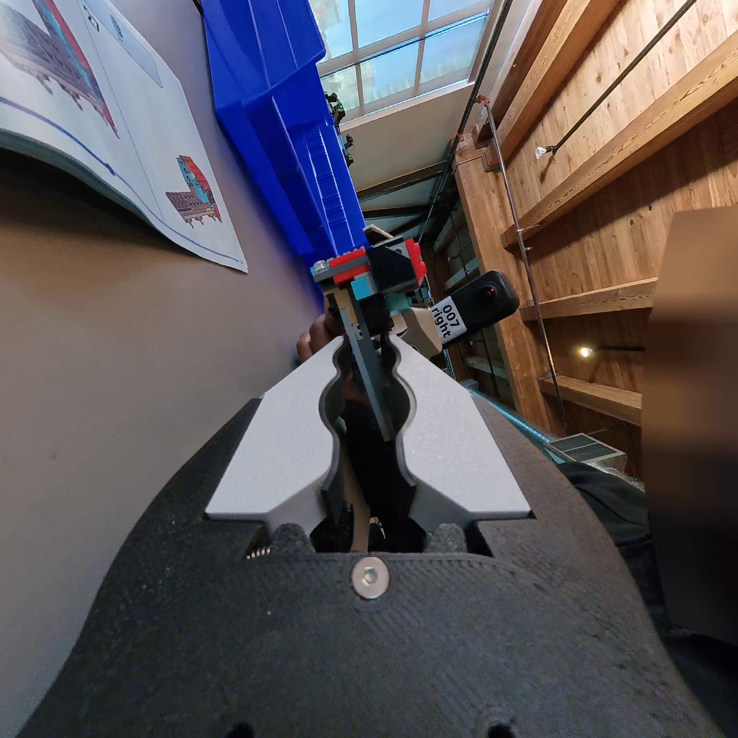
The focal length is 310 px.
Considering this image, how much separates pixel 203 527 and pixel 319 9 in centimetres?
394.5

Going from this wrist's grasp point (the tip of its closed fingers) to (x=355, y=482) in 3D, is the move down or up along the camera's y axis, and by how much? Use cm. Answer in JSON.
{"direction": "down", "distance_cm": 14.6}

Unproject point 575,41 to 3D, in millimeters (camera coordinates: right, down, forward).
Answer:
(1829, -2903, 2747)

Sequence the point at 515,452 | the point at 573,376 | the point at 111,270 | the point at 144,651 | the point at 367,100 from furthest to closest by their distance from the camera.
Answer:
the point at 573,376 > the point at 367,100 > the point at 111,270 > the point at 515,452 > the point at 144,651

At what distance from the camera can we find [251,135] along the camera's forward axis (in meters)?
0.273

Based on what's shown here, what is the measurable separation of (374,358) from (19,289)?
108mm

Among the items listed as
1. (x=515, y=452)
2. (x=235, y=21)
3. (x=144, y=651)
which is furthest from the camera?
(x=235, y=21)

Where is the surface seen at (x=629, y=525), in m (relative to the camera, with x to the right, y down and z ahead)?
(0.251, 0.151, 0.299)

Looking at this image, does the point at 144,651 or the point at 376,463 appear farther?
the point at 376,463

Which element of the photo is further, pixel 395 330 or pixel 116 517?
pixel 395 330

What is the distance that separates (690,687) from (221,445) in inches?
12.85

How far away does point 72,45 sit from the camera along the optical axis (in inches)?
4.02

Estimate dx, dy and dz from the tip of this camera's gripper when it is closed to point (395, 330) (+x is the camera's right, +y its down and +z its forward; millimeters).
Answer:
(15, -6, 22)

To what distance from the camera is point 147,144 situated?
149mm

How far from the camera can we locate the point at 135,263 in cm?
12.0

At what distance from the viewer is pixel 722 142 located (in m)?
2.085

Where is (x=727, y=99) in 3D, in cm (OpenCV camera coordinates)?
(224.3, -168.6, 193.6)

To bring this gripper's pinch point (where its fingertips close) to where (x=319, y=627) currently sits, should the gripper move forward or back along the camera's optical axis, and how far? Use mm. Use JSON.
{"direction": "back", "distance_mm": 107}

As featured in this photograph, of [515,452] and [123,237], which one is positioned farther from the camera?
[123,237]

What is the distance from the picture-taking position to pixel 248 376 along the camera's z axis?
18.5cm

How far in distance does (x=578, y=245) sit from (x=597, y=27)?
1.874 metres

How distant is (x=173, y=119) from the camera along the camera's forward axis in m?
0.185

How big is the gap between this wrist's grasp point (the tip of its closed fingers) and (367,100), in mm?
4737

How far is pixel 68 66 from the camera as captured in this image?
9.3 centimetres

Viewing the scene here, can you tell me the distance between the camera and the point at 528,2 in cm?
293.0

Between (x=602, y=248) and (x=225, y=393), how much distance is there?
435.7 cm

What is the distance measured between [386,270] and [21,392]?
0.112 m
